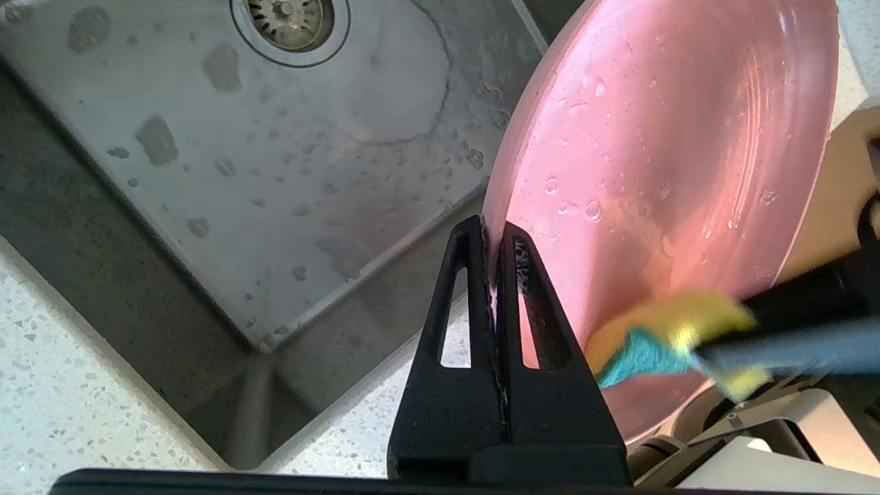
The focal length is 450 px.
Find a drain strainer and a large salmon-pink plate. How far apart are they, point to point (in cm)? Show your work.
Drain strainer: pixel (294, 29), depth ≈ 46.3 cm
Large salmon-pink plate: pixel (658, 160), depth ≈ 19.3 cm
Offset in the image plane ≈ 31.4 cm
Depth offset = 46.3 − 19.3 = 27.0 cm
Total distance = √(offset in the image plane² + depth offset²) = √(31.4² + 27.0²) = 41.4 cm
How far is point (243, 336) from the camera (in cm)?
44.7
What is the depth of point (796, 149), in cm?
20.3
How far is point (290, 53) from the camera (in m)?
0.461
